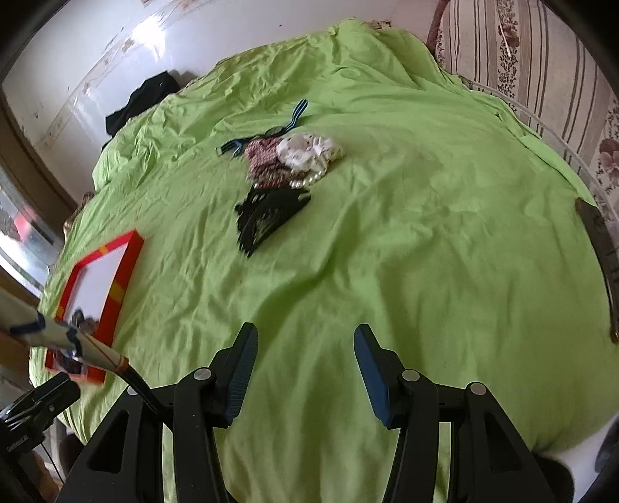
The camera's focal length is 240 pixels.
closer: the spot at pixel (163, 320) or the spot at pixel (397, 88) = spot at pixel (163, 320)
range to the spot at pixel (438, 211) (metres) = 0.205
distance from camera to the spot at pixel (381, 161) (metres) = 0.271
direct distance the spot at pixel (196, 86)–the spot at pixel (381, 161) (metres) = 0.542
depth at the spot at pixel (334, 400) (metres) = 0.142
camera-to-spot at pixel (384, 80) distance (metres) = 0.340
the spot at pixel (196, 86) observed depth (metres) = 0.442
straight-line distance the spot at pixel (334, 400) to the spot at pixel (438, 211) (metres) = 0.194
